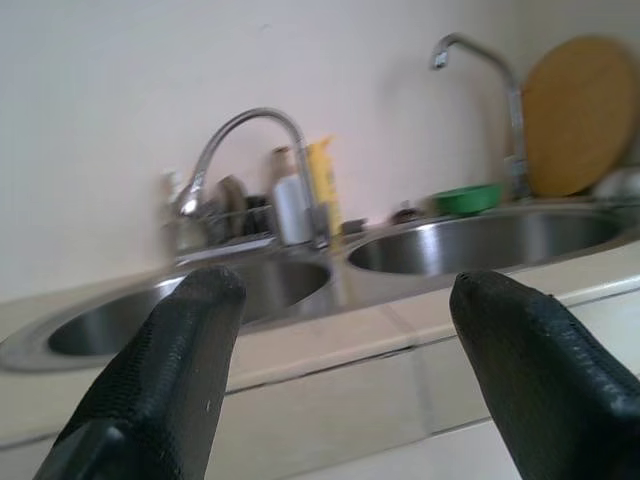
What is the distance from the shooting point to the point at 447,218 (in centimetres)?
79.7

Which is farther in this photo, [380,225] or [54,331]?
[380,225]

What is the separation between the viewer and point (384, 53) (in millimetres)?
835

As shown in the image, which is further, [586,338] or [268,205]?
[268,205]

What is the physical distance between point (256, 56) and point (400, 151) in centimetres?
35.2

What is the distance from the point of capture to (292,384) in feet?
0.888

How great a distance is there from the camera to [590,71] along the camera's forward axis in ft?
2.486

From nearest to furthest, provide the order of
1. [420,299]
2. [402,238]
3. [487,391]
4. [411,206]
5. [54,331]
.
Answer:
[487,391] < [420,299] < [54,331] < [402,238] < [411,206]

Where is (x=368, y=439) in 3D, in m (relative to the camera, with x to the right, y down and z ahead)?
(0.032, 0.139, 0.280)

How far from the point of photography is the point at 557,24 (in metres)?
0.800

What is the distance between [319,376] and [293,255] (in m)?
0.464

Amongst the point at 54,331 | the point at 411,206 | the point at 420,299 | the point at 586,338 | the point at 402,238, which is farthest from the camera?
the point at 411,206

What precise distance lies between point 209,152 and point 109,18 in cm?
42.4

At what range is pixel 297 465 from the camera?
27.6 centimetres

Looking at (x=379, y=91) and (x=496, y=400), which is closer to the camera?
(x=496, y=400)

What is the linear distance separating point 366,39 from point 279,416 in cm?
77.8

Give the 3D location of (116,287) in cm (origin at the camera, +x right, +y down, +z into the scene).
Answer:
(-37.9, 8.9, 74.6)

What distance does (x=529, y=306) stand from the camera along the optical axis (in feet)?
0.240

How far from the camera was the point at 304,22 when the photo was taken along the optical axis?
0.815 metres

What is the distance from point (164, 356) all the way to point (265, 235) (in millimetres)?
723

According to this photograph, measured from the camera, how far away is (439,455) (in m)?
0.292

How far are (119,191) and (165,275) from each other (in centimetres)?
20.3

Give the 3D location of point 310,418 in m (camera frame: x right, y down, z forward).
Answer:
(-0.008, 0.120, 0.272)
